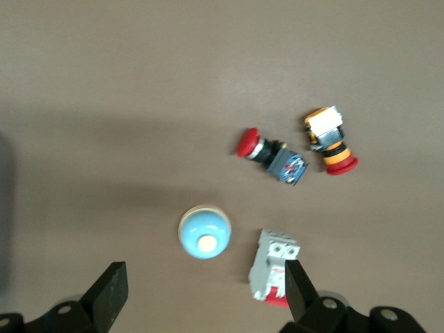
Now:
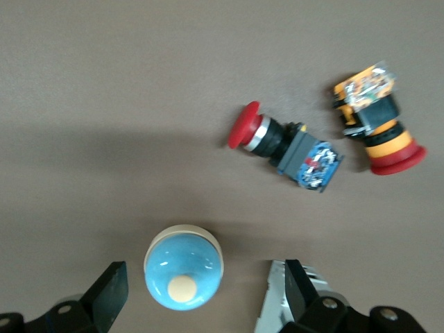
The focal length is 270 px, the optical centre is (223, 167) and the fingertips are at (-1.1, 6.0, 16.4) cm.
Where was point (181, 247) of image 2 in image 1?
[204, 219]
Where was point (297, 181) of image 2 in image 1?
[279, 178]
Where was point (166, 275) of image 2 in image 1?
[195, 236]
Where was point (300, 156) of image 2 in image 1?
[282, 163]
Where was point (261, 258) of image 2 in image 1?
[254, 227]
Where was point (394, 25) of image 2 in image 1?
[344, 79]
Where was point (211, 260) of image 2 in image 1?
[223, 228]
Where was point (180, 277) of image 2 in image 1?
[205, 237]
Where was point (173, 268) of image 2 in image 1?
[199, 232]
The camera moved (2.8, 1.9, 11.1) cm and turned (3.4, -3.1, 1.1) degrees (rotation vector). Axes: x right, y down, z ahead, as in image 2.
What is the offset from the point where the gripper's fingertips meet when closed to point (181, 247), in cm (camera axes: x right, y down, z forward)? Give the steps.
Same point in image 1: (204, 219)
Lens distortion: small
Without the rotation = (204, 219) rotated by (-3.4, 3.1, -1.1) degrees = (220, 236)
Disparity in x = 220 - 181 = 39 px
Pixels from centre = 220 - 223 = -3 px
Depth = (focal length * move right - pixels from centre * move ahead) / disparity = (270 * 2.8 - (-3) * 11.1) / 39 = (756 - (-33.3)) / 39 = 789.3 / 39 = 20.2 cm
Right of the camera = (x - centre x) * depth / focal length = (181 - 223) * 20.2 / 270 = -3.1 cm
Down from the camera = (y - centre y) * depth / focal length = (247 - 167) * 20.2 / 270 = 6.0 cm
From the fingertips = (right, down, depth) - fingertips = (-3.1, 6.0, 20.2) - (-1.1, 6.0, 16.4) = (-2.0, 0.0, 3.8) cm
Between the fingers? no
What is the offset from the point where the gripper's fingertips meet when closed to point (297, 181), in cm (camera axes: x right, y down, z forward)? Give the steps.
Same point in image 1: (279, 178)
Lens distortion: small
Without the rotation = (279, 178) rotated by (-3.4, 3.1, -1.1) degrees = (295, 193)
Disparity in y = 193 - 181 = 12 px
Pixels from centre = 193 - 167 = 26 px
Depth = (focal length * move down - pixels from centre * move ahead) / disparity = (270 * 1.9 - 26 * 11.1) / 12 = (513 - 288.6) / 12 = 224.4 / 12 = 18.7 cm
Right of the camera = (x - centre x) * depth / focal length = (297 - 223) * 18.7 / 270 = 5.1 cm
Down from the camera = (y - centre y) * depth / focal length = (181 - 167) * 18.7 / 270 = 1.0 cm
From the fingertips = (right, down, depth) - fingertips = (5.1, 1.0, 18.7) - (-1.1, 6.0, 16.4) = (6.2, -5.0, 2.3) cm
Between the fingers? no
